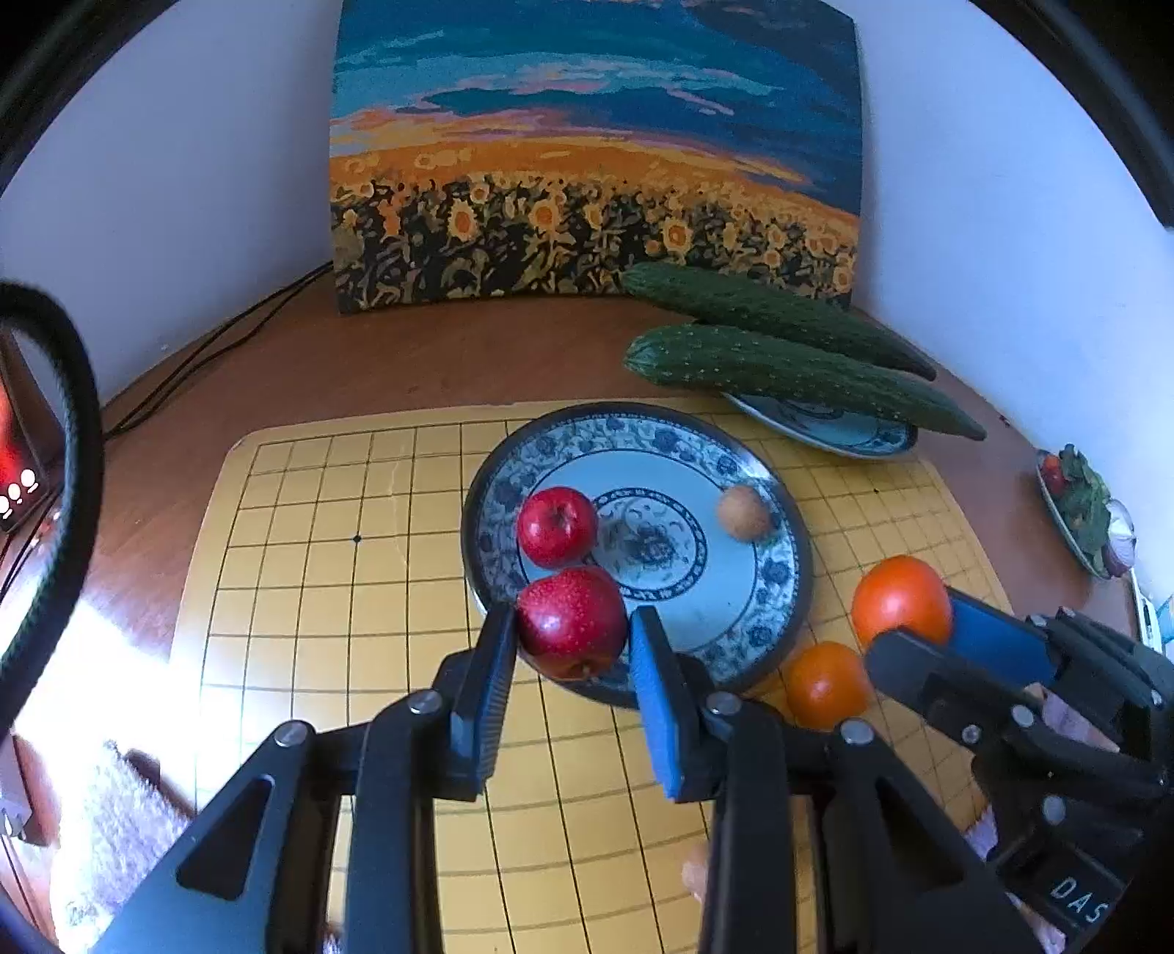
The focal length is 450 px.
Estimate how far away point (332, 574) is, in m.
0.167
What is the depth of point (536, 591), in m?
0.117
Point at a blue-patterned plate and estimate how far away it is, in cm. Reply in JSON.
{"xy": [837, 432], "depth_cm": 24.3}
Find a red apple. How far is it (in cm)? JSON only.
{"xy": [572, 614], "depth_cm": 11.1}
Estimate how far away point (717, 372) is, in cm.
20.8
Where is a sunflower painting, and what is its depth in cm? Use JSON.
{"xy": [511, 147], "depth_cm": 25.6}
